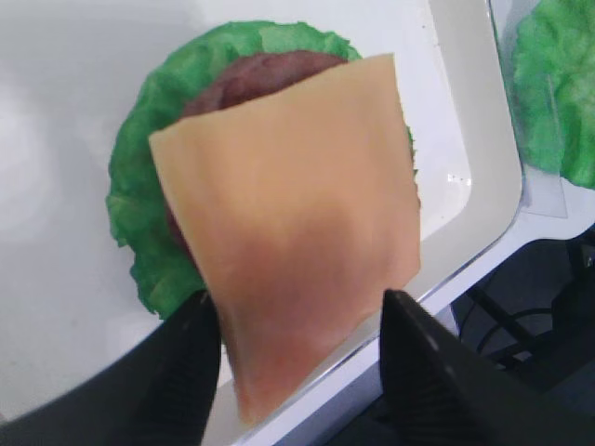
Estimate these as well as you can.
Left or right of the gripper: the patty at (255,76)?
Left
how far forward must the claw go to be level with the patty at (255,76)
3.4 centimeters
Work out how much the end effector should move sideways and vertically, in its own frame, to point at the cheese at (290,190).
Left 0.3 centimeters / up 3.0 centimeters
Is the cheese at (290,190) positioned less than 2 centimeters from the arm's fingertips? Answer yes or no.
No
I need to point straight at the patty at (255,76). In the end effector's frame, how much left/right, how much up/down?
Left 1.3 centimeters / up 5.6 centimeters
